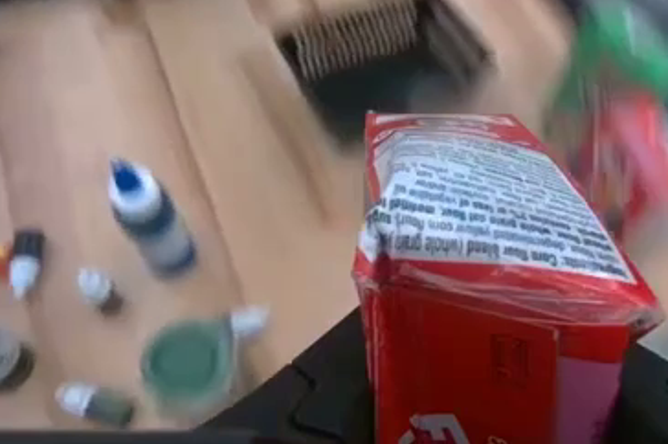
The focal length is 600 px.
### How wide is the bottle at (140, 200), so I know how far to open the claw? I need it in cm. Answer in a sentence.
That'd be about 3.2 cm.

